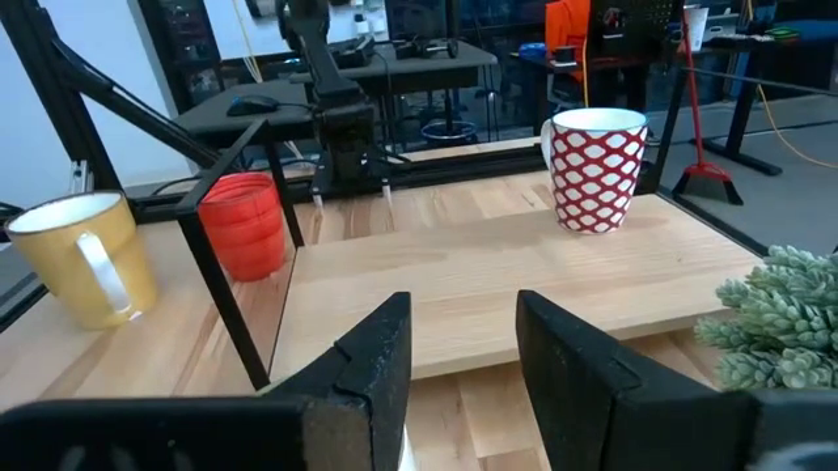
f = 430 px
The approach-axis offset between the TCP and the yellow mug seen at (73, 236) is 25.0 cm.
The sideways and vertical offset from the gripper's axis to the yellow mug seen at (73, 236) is 32.0 cm to the left and 7.3 cm down.
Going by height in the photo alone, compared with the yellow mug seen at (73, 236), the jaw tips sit lower.
